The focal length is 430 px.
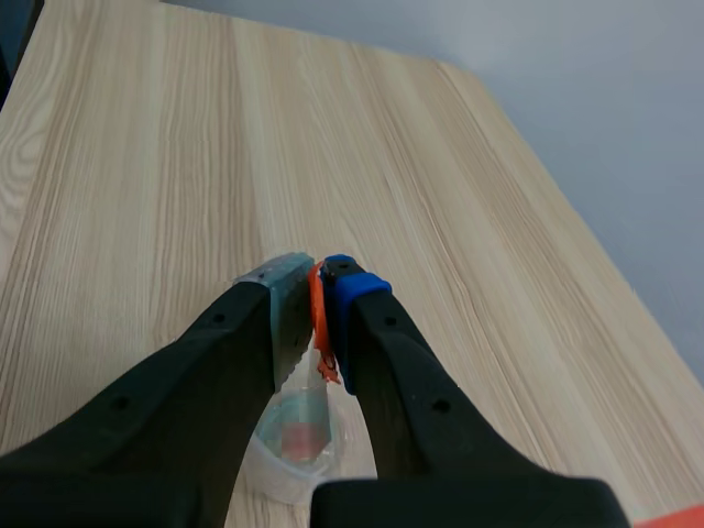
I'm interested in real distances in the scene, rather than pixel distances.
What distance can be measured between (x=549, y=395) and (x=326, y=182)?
11.07 inches

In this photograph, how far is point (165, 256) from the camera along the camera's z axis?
325 millimetres

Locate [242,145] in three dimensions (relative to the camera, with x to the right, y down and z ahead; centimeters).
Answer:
(-11.7, -11.7, 43.3)

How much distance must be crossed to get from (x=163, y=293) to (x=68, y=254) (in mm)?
73

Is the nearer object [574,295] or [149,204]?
[149,204]

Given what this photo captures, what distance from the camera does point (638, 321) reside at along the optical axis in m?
0.44

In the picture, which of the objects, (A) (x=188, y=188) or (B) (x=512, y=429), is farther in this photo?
(A) (x=188, y=188)

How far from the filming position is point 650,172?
28.36 inches

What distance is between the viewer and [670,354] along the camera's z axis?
0.42 m

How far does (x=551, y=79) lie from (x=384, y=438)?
2.529ft

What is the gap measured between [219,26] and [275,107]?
183mm

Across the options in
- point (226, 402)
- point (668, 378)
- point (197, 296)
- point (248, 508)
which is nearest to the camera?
point (226, 402)

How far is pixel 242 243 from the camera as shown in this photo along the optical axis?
1.166 ft

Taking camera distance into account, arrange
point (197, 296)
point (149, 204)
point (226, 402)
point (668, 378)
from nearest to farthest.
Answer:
point (226, 402) → point (197, 296) → point (149, 204) → point (668, 378)

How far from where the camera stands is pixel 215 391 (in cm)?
8.0

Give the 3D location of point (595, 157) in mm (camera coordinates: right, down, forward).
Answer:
(414, -182, 746)

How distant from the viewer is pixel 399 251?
1.325 feet

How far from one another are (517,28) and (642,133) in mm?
266

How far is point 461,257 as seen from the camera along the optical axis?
0.42 meters

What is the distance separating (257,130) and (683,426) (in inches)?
19.23

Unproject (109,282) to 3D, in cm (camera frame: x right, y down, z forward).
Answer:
(-17.5, 1.4, 29.9)

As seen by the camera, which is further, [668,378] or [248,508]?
[668,378]

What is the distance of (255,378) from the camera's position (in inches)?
3.87
